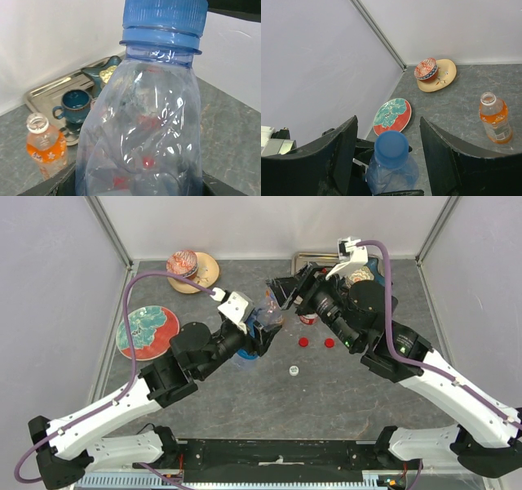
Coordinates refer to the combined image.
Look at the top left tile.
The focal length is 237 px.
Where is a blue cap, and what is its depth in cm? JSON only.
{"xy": [164, 8], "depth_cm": 7.9}
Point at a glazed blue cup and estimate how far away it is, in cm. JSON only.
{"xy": [73, 102], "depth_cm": 63.2}
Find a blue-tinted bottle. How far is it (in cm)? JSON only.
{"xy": [138, 187], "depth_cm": 8.6}
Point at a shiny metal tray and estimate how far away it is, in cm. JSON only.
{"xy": [44, 92], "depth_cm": 71.7}
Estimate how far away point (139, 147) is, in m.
0.087
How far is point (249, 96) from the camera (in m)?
0.729
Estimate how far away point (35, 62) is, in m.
0.675
